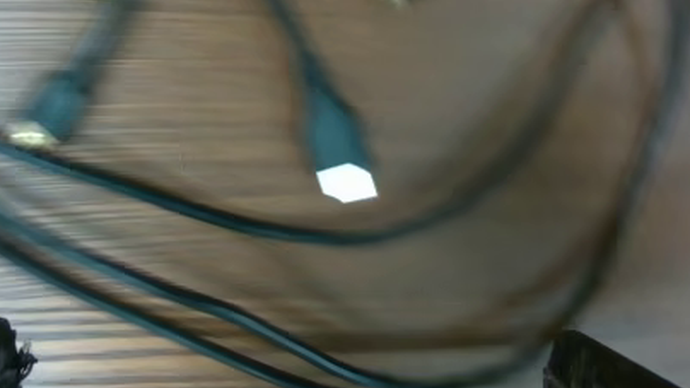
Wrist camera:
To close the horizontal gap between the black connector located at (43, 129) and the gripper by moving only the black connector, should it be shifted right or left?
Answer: Right
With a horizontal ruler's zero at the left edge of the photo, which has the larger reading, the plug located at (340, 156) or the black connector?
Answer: The plug
